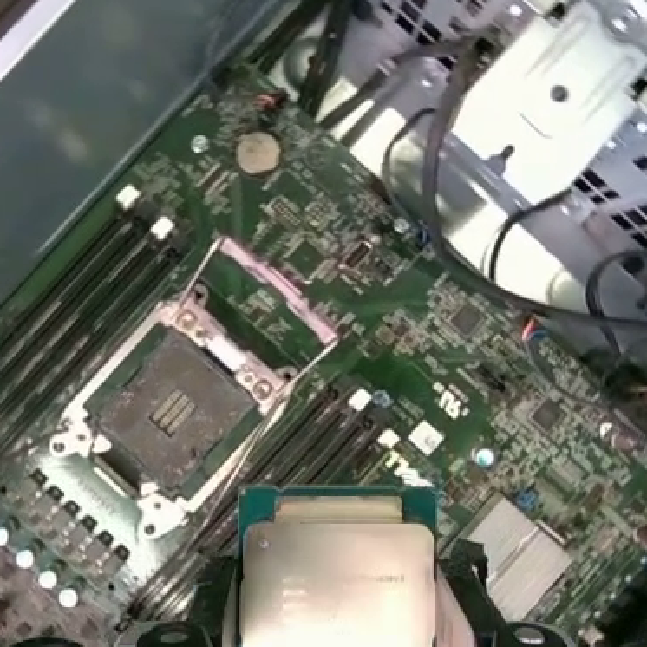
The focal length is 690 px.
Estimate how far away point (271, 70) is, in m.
0.339
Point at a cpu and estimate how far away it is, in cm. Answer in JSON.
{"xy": [335, 590], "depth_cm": 15.0}
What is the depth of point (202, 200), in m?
0.319
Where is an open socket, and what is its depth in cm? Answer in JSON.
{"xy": [170, 406], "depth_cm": 31.4}
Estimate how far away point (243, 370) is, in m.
0.313
